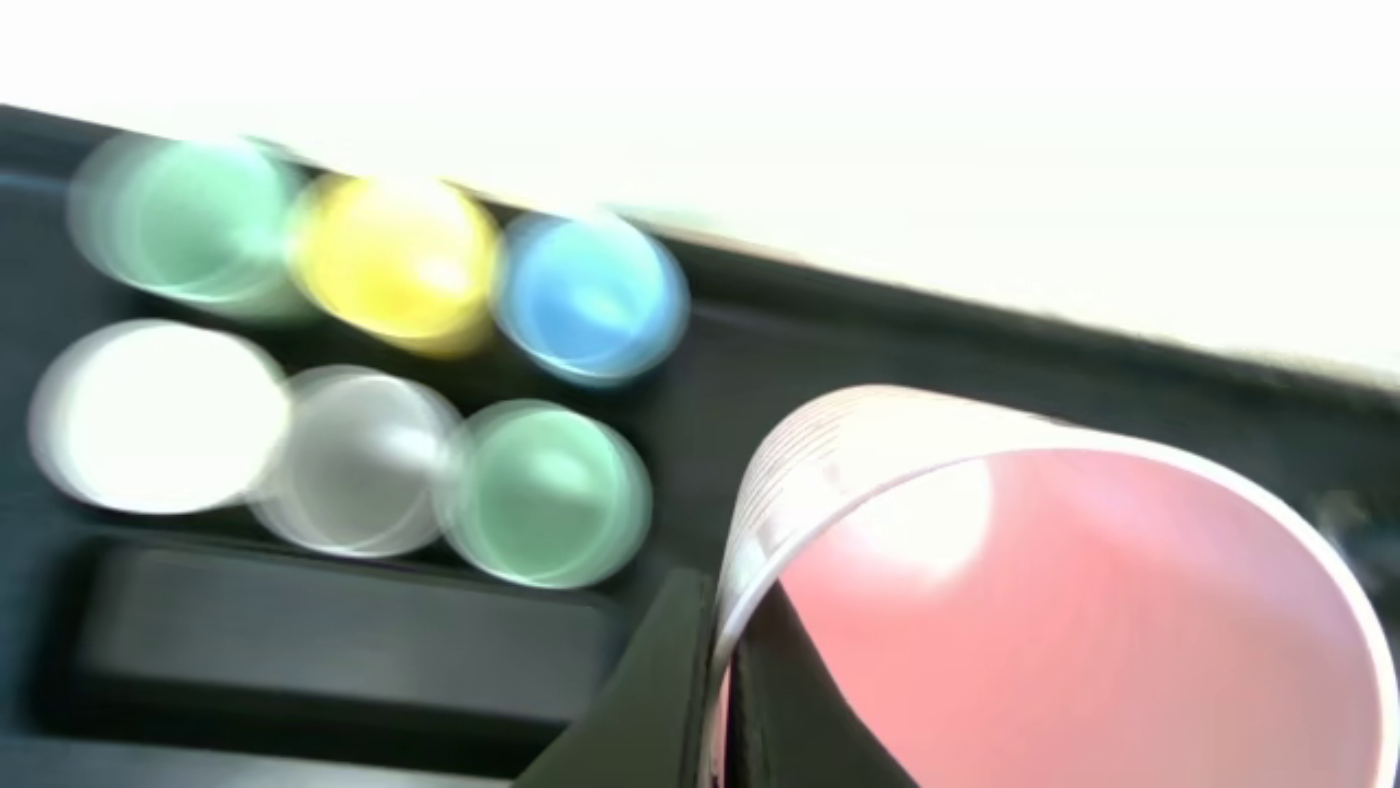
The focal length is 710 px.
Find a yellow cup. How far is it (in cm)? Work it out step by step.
Pixel: (397, 265)
Edge pixels: (297, 257), (495, 273)
Size in the image = √((495 - 297)² + (273 - 257)²) = 199 px
Physical size ≈ 8.4 cm
Distance from the camera = focal length · physical size / size in the image = 710 · 8.4 / 199 = 30.0 cm
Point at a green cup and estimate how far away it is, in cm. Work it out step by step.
Pixel: (547, 489)
Edge pixels: (518, 583), (574, 413)
Size in the image = √((574 - 518)² + (583 - 413)²) = 179 px
Physical size ≈ 7.6 cm
Distance from the camera = focal length · physical size / size in the image = 710 · 7.6 / 179 = 30.1 cm
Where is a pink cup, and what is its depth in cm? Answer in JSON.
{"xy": [1090, 624], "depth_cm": 13.1}
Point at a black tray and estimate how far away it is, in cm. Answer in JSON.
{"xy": [803, 331], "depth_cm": 41.9}
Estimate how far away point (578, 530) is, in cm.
31.7
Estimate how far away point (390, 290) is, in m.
0.317
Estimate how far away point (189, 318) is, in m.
0.349
